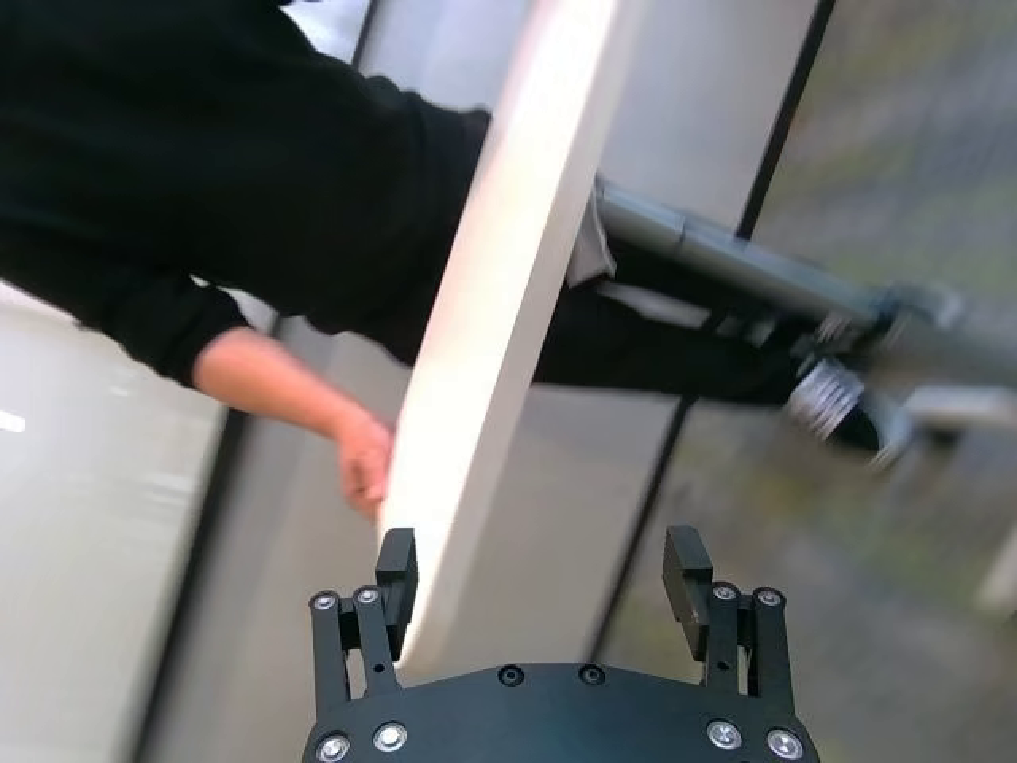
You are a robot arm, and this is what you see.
(1) What is the length of the sneaker at its widest or tallest, whichever is longer in inches? Answer in JSON.
Solution: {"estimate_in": 7.4}
(2) Is the sneaker more than 9 inches in width? Answer in JSON.
Solution: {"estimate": false}
(3) Where along the depth axis is the sneaker, counting from the camera in inches? Answer in JSON.
Solution: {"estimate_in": 39.1}
